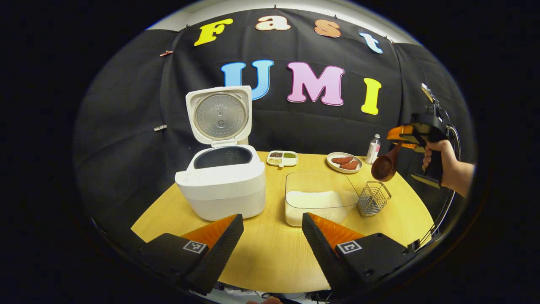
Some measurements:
Where along the depth axis is the small bottle at pixel <373, 148>, counting from the camera, in inches? Digits only.
=> 22.6
Please give distance of the spot at pixel <325, 228> from the small bottle at pixel <373, 148>. In inches, please. Digits only.
=> 27.5
Need the farther of the spot at pixel <203, 181> and the spot at pixel <273, 225> from the camera.
=> spot at pixel <273, 225>
Depth of the white rice cooker at pixel <221, 185> from the viewer, in inches? Digits only.
=> 10.4
Which is farther away in this picture, the spot at pixel <365, 71> or the spot at pixel <302, 239>?
=> spot at pixel <365, 71>
How far into the scene is the spot at pixel <325, 228>, counting from the camera, in inches? Digits only.
=> 4.0
What depth does the camera see the spot at pixel <338, 107> at, in inches? Digits only.
=> 27.1
What's the depth of the spot at pixel <361, 142> in this frame, in inches? Digits only.
=> 29.9
